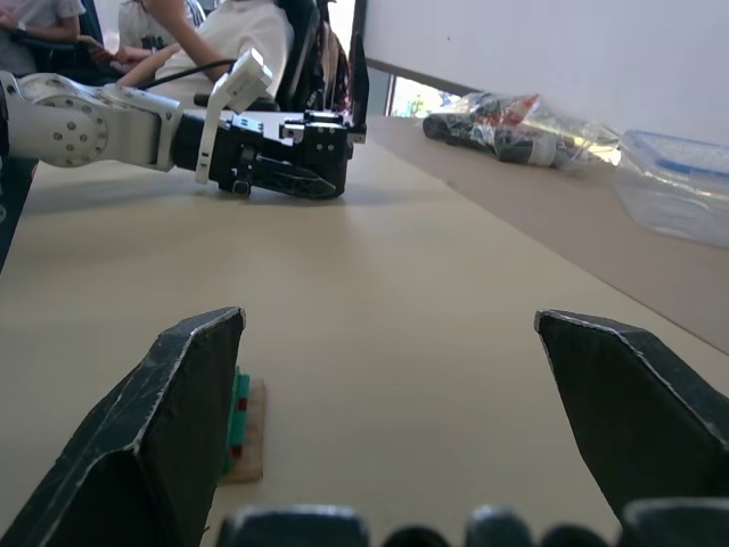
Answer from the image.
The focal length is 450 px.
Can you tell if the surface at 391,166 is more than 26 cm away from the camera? yes
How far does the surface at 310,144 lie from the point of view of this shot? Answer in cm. ~39 cm
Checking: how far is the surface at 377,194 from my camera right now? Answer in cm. ~46 cm
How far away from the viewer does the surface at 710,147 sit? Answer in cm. ~56 cm
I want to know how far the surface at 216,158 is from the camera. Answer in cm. ~38 cm
